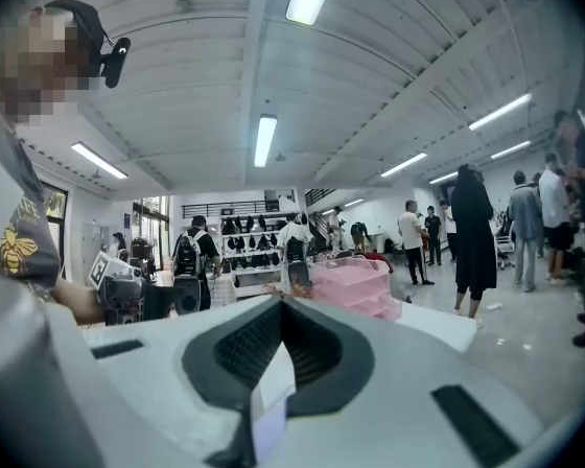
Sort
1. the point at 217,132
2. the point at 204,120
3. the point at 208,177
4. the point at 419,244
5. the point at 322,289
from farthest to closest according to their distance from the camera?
1. the point at 208,177
2. the point at 419,244
3. the point at 217,132
4. the point at 204,120
5. the point at 322,289

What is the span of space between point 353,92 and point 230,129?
175.0 cm

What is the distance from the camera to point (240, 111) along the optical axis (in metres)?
1.469

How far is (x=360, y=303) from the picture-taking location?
566mm

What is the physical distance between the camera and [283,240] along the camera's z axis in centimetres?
307.4

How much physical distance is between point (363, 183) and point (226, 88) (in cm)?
462.1

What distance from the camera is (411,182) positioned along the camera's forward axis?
4.281 m

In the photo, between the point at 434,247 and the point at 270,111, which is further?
the point at 434,247

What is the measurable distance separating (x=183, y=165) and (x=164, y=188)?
0.969 m

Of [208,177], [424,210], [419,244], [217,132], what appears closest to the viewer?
[217,132]

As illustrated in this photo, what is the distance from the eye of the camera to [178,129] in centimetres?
163.4

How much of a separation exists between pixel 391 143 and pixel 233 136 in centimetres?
306.6

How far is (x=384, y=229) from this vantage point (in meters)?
5.421

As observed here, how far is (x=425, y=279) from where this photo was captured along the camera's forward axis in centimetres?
255.3

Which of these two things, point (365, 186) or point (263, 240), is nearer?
point (263, 240)

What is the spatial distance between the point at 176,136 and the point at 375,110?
298.6 centimetres

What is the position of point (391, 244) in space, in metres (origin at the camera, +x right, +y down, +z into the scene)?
(3.581, 0.439, 5.269)

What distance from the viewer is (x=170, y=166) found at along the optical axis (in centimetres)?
250.8

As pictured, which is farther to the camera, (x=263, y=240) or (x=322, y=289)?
(x=263, y=240)

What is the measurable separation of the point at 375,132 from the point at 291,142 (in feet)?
4.625

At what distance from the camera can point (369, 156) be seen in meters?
3.223

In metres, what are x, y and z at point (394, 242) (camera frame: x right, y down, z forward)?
(3.638, 0.360, 5.155)

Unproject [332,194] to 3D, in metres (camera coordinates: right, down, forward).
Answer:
(1.542, -1.484, 5.836)
